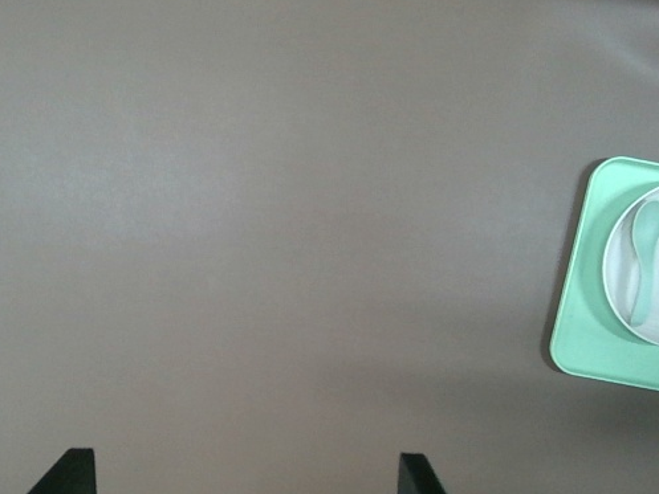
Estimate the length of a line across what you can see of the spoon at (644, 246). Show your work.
Actual size: about 14.9 cm
Edges: (631, 324), (652, 200)
Size in the image = sqrt((652 - 631)^2 + (324 - 200)^2) = 126 px
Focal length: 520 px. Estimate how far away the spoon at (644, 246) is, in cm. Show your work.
Depth = focal length * actual size / size in the image = 520 * 14.9 / 126 = 61.5 cm
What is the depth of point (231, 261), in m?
0.626
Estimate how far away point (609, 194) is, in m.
0.610
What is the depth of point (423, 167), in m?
0.614
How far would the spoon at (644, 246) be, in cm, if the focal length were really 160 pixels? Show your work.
Depth = focal length * actual size / size in the image = 160 * 14.9 / 126 = 18.9 cm
